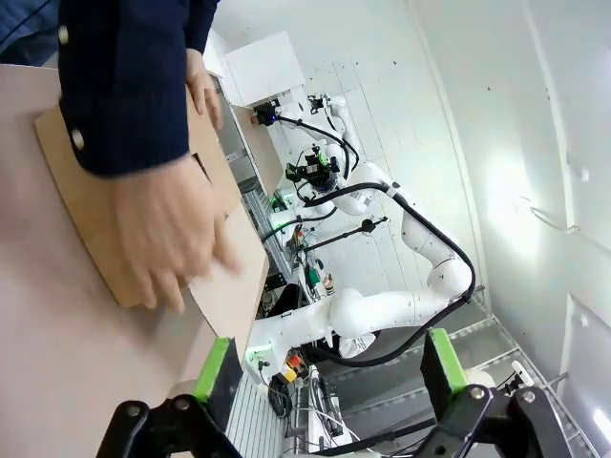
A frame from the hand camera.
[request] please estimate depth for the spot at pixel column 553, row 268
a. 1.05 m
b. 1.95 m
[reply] b. 1.95 m
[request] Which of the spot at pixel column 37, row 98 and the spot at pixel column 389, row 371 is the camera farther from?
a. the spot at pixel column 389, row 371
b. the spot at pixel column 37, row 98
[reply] a. the spot at pixel column 389, row 371
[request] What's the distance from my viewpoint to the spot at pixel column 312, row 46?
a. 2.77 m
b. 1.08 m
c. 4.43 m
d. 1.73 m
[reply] a. 2.77 m
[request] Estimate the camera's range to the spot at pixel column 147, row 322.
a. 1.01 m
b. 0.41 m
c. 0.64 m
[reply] b. 0.41 m
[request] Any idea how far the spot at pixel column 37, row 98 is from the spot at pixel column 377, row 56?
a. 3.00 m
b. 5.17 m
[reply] a. 3.00 m
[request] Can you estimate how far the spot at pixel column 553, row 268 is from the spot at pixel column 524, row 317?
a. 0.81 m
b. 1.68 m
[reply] a. 0.81 m
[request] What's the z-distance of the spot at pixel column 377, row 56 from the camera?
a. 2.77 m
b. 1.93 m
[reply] a. 2.77 m
